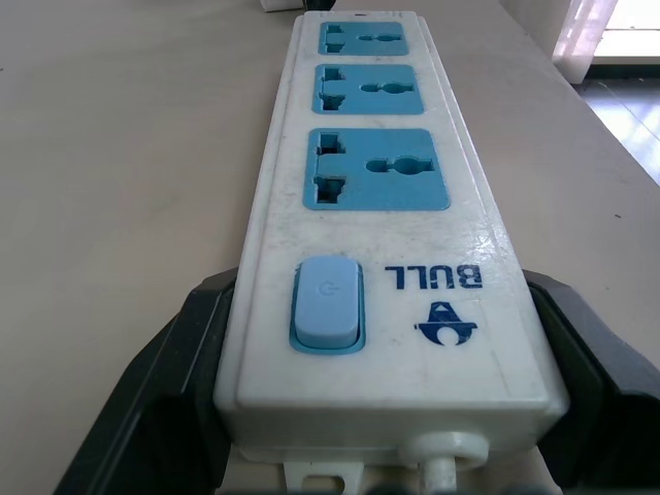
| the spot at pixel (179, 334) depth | 7 centimeters |
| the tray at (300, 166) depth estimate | can't see any tray |
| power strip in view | yes |
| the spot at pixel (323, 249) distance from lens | 8 centimeters |
